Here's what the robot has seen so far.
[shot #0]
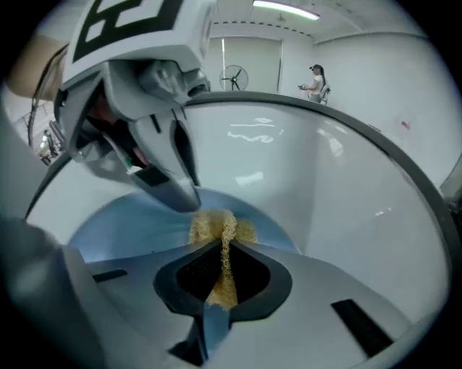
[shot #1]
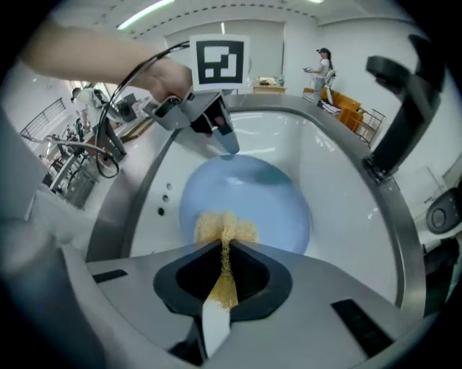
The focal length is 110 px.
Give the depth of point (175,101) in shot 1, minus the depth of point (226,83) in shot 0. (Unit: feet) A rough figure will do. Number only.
-7
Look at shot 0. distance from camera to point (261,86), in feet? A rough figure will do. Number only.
8
